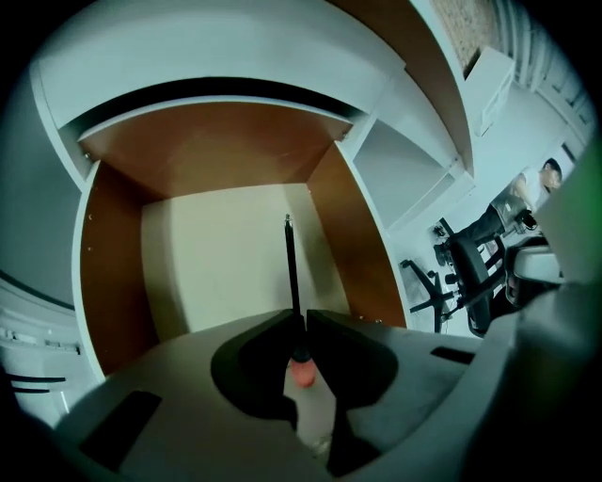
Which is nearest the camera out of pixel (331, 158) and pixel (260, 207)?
pixel (331, 158)
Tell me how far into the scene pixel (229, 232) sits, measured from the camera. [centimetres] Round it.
21
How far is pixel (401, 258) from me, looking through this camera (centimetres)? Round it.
101
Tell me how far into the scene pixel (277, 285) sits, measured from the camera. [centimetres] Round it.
21
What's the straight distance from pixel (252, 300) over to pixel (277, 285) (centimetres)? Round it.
4
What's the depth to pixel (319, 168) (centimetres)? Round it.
22
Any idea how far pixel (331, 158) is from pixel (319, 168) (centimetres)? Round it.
3
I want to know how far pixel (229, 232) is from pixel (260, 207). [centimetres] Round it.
6
